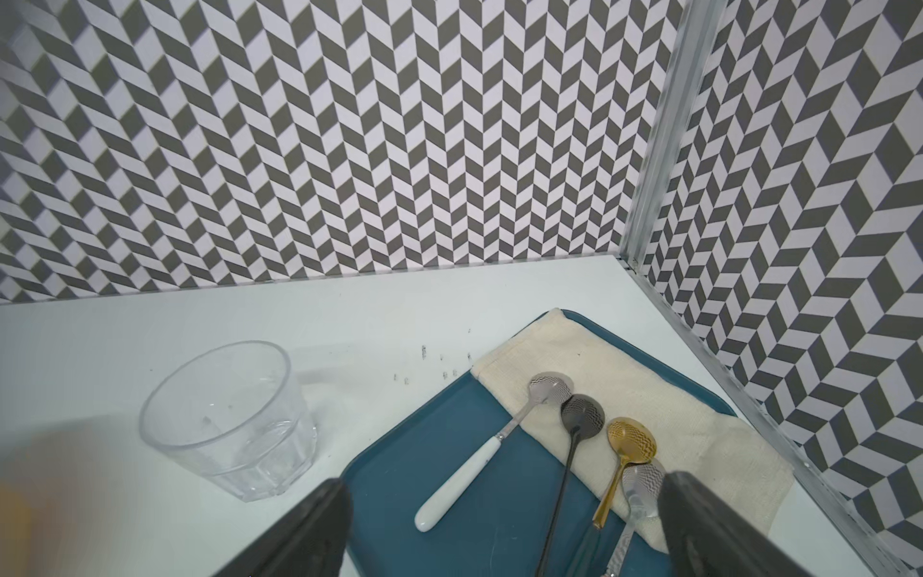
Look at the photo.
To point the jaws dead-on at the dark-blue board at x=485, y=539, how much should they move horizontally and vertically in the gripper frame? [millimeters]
right 2 mm, down 162 mm
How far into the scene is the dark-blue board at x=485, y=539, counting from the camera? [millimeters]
233 mm
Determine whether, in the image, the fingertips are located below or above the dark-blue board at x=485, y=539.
above
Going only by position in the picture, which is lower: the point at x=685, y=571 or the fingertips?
the point at x=685, y=571
